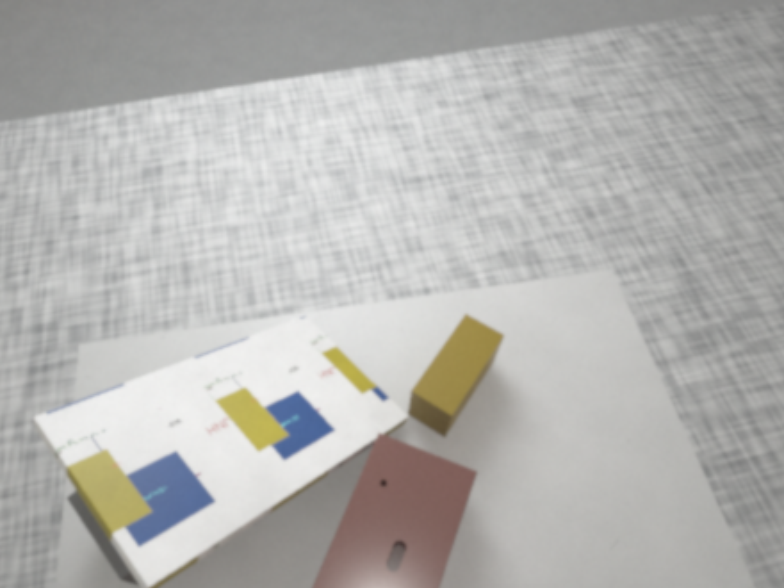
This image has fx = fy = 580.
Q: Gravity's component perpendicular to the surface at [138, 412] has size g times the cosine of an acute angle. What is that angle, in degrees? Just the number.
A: 28
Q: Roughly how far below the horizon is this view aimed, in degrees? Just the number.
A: 57
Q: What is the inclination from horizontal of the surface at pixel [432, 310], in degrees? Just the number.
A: 0
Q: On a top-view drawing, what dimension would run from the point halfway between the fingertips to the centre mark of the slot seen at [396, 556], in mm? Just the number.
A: 54
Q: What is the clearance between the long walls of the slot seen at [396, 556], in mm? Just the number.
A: 8
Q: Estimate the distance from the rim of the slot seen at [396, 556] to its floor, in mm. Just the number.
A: 15
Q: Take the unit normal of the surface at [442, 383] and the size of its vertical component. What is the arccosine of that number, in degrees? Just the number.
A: 0
